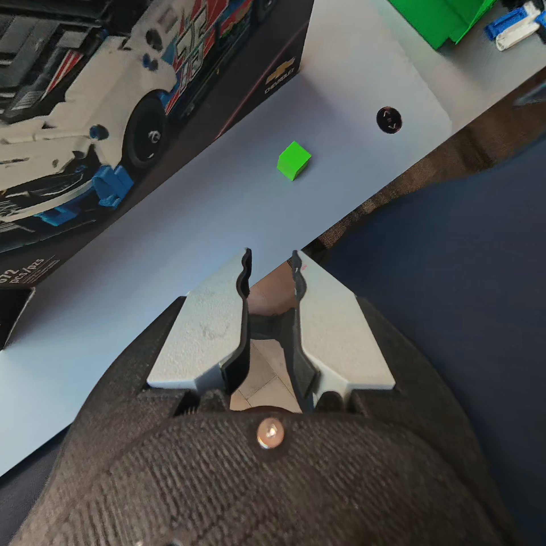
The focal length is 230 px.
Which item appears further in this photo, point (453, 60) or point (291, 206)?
point (453, 60)

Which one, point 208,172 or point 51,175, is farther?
point 208,172

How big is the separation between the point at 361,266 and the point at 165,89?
205 mm

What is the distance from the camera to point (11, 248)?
18.1 cm

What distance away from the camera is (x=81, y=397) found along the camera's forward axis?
9.25 inches

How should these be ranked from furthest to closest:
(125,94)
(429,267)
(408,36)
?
(408,36) > (125,94) > (429,267)

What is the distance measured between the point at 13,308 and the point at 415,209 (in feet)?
1.223

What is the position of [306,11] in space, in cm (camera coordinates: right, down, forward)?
(3.2, -24.3, 21.3)

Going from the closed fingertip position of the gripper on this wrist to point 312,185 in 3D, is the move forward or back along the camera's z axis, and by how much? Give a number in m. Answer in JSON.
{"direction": "forward", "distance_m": 0.123}

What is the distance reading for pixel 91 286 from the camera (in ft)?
0.796

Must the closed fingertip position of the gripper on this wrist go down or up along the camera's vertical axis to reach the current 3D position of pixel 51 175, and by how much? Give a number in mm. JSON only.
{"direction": "up", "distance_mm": 54}

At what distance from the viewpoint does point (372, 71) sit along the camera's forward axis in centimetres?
29.3

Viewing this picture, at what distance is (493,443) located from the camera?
9.0 cm

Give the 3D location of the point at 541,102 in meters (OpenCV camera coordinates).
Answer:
(1.490, -0.945, 1.272)

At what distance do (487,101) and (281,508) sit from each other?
23.69 inches

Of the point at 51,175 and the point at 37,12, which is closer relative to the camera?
the point at 37,12

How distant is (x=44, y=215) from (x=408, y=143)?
1.273 feet

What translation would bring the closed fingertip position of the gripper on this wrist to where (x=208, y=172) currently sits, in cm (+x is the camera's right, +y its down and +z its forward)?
(-7.4, -10.1, 11.1)

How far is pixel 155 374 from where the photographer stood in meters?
0.065

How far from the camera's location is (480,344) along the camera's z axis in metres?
0.095

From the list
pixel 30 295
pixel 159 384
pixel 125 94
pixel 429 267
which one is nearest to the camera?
pixel 159 384

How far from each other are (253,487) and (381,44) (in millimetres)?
445

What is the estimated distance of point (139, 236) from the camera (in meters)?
0.251

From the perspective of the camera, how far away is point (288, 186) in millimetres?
272

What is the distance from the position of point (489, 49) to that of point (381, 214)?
465mm

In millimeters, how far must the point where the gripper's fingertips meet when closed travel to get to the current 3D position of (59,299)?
242

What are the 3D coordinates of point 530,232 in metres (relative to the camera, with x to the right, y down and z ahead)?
(0.115, -0.018, 0.102)
